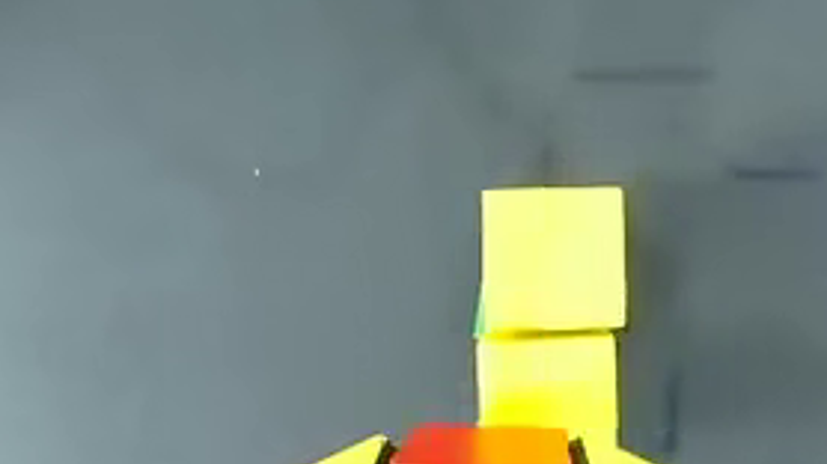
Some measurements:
1. the depth at the yellow cube located at (x=554, y=239), in mm?
130 millimetres
2. Give me the width of the yellow cube located at (x=554, y=239), please. (in mm)
29 millimetres
